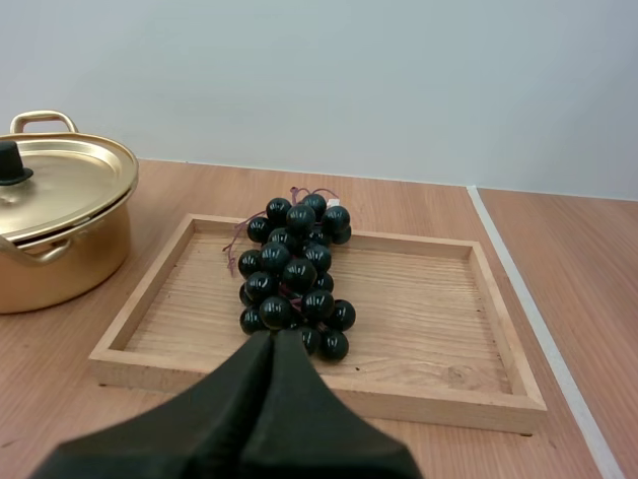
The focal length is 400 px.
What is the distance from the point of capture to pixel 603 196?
46.8cm

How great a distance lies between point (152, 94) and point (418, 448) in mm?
434

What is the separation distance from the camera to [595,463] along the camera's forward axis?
0.214 m

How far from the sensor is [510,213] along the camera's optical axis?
0.428 meters

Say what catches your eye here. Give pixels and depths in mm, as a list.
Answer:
- tray (400, 399): 220 mm
- grapes (293, 275): 249 mm
- pot (56, 217): 256 mm

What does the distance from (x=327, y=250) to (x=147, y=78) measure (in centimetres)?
31.4

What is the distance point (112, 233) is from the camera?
0.295 m

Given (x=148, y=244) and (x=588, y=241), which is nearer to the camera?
(x=148, y=244)

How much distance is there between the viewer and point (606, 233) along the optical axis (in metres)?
0.405

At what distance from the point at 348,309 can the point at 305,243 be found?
0.057 metres

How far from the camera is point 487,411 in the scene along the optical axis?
0.716ft

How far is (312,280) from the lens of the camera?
0.823 ft

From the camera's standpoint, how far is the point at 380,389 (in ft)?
0.724

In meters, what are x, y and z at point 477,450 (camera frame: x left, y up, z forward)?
(-0.088, -0.118, 0.217)

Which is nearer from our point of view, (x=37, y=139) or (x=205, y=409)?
(x=205, y=409)

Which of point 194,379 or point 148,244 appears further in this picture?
point 148,244

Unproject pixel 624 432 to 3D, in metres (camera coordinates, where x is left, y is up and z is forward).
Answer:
(-0.180, -0.114, 0.230)

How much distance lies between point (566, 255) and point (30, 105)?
1.994 feet
